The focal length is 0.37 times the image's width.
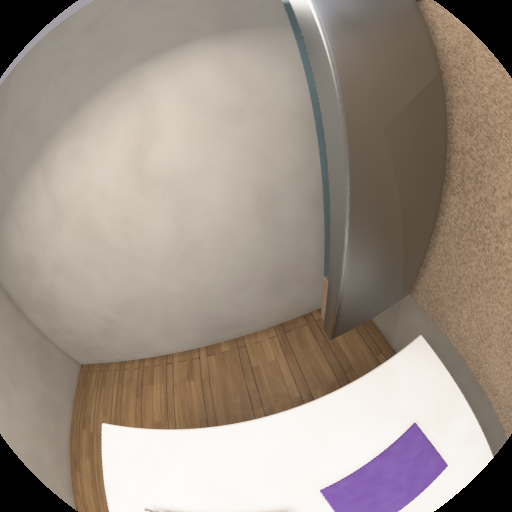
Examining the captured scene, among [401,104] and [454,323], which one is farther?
[454,323]

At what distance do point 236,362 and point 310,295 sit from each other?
0.81m

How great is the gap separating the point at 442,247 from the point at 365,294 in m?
0.38

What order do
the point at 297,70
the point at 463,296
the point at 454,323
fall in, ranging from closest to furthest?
the point at 463,296 → the point at 454,323 → the point at 297,70

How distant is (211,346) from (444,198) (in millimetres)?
1814

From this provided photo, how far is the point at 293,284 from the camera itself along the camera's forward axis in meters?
1.32

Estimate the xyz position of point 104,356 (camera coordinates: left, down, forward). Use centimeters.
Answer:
(161.2, 106.9, 133.3)

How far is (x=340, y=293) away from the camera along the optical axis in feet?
1.60

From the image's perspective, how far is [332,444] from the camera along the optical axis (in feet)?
1.06

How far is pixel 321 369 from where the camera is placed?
114.3cm

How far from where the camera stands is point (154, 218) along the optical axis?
82.7 cm

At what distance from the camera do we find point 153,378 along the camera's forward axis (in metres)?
1.27

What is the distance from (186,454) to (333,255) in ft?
2.65

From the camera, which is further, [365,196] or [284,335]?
[284,335]

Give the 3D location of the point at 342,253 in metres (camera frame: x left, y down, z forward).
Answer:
(-0.205, -0.006, 0.413)

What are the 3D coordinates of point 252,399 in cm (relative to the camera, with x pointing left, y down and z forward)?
(2.5, 102.0, 106.5)

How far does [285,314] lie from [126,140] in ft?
5.20

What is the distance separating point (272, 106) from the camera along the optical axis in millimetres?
668

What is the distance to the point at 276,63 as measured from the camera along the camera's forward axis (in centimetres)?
53.7

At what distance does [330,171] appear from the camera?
0.34 metres

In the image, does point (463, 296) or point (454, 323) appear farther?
point (454, 323)

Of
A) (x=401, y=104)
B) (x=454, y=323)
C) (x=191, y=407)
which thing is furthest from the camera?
(x=191, y=407)

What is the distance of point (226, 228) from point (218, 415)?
1.29m
